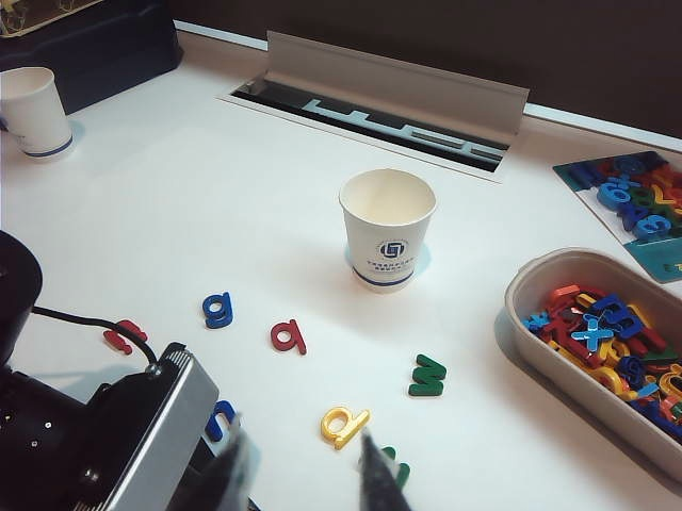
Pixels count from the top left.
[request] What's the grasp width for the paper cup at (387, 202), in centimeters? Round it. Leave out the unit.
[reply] 6
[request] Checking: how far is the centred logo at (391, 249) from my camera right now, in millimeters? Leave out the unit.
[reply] 369
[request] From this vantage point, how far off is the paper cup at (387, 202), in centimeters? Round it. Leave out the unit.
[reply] 41
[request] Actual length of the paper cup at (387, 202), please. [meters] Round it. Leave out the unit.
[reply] 0.10
